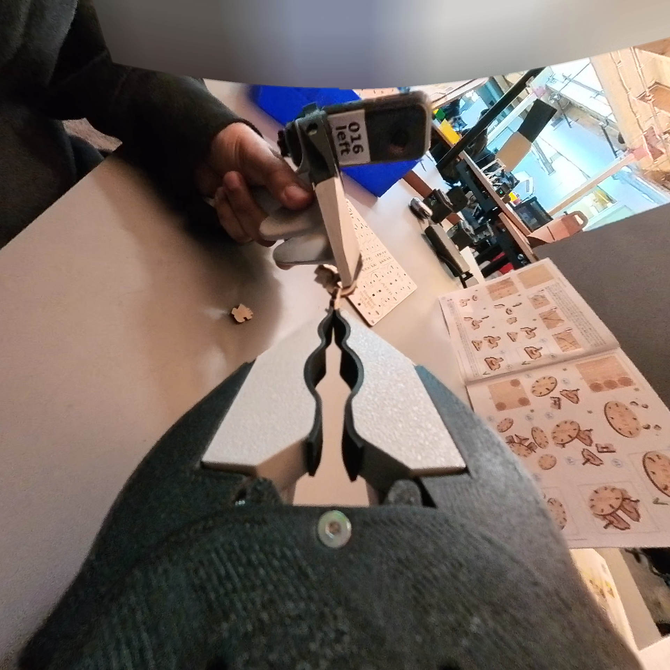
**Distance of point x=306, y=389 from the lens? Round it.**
The depth is 0.08 metres.

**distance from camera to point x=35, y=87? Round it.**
Close to 0.18 metres.

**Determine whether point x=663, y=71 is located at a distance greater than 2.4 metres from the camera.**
yes

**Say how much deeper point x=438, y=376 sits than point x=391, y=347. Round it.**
Estimated 0.25 metres.

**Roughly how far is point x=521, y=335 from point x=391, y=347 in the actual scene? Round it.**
0.37 metres

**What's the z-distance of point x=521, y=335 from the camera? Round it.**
It's roughly 0.39 metres from the lens.

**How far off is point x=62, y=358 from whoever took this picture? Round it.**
0.14 metres from the camera.

